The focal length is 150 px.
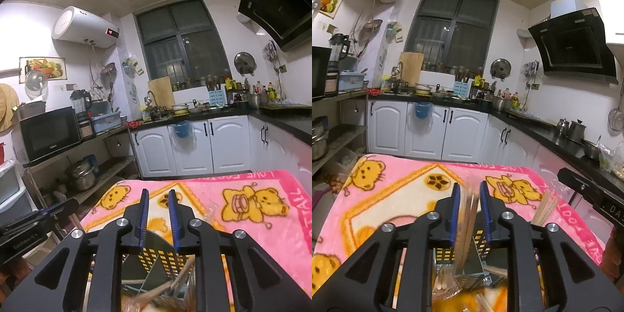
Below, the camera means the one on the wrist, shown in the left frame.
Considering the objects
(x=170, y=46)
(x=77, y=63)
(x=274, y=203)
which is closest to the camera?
(x=274, y=203)

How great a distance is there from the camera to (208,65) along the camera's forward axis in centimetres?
163.4

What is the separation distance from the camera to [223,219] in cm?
34.2

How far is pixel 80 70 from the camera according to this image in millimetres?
1354

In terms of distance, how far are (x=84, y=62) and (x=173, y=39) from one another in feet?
4.284

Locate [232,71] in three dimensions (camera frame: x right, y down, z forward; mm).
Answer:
(972, -1085, 1472)

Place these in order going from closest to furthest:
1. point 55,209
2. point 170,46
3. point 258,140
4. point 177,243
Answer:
1. point 177,243
2. point 55,209
3. point 258,140
4. point 170,46

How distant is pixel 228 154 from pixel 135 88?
1551 millimetres

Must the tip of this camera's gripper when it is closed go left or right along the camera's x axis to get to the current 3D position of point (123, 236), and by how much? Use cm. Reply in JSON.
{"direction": "left", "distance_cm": 2.1}

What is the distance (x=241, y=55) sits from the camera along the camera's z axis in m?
1.293

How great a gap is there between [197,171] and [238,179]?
1.077m

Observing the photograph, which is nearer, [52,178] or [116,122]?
[52,178]

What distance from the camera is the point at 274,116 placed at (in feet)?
2.109

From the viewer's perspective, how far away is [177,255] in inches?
7.10

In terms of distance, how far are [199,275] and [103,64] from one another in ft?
7.361

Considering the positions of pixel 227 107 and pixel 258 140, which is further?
pixel 227 107

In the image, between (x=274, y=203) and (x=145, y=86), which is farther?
(x=145, y=86)

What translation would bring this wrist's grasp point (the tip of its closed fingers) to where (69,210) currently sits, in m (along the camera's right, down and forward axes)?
(-0.108, 0.027, 0.019)

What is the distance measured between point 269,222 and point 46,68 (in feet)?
6.085

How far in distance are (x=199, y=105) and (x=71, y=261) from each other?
1847 mm

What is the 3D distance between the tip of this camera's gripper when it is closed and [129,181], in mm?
589

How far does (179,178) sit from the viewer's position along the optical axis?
1.663 metres

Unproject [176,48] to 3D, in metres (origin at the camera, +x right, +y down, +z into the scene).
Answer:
(0.296, -1.592, 1.737)

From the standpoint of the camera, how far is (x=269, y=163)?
2.534 ft

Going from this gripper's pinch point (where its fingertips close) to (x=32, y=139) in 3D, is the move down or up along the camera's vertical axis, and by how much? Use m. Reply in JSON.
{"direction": "up", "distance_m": 0.139}

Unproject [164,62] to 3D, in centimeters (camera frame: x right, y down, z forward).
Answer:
(12.6, -141.4, 189.0)

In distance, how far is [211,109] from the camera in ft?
4.807
